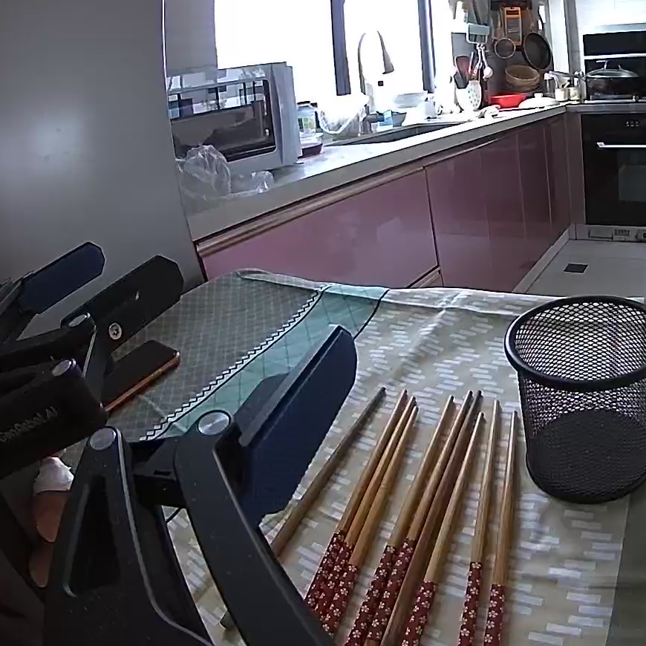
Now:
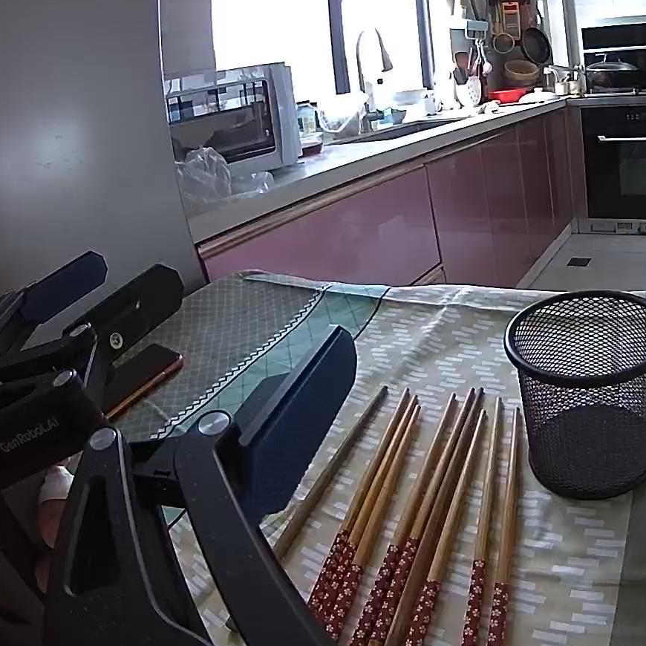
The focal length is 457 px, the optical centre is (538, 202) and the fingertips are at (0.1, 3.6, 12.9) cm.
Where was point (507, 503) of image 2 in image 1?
[504, 506]
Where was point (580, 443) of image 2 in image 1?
[578, 446]
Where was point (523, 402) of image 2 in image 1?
[522, 405]
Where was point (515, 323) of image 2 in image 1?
[515, 327]
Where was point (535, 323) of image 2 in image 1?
[535, 327]
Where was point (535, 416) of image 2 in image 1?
[534, 419]
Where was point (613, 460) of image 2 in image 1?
[611, 464]
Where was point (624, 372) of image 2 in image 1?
[623, 377]
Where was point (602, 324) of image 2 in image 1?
[601, 329]
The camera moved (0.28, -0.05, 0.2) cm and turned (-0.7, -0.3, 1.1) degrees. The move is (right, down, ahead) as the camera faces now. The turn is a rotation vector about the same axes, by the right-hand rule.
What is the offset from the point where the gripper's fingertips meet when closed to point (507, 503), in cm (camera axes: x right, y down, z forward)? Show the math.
Same point in image 1: (504, 506)
Lens distortion: too large to triangulate
Depth by eye ≈ 22.0 cm
Right of the camera ≈ -1.8 cm
Down from the camera ≈ 17.3 cm
Offset = (right, down, depth) - fingertips = (-1.8, 17.3, 22.0) - (0.1, 3.6, 12.9) = (-1.9, 13.7, 9.1) cm
Would the fingertips close on that exact spot? no
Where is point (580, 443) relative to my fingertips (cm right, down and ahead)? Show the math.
Same point in image 1: (578, 446)
Lens distortion: too large to triangulate
Depth by eye ≈ 21.2 cm
Right of the camera ≈ 2.2 cm
Down from the camera ≈ 12.5 cm
Offset = (right, down, depth) - fingertips = (2.2, 12.5, 21.2) - (0.1, 3.6, 12.9) = (2.1, 8.9, 8.3) cm
Would the fingertips close on that exact spot? no
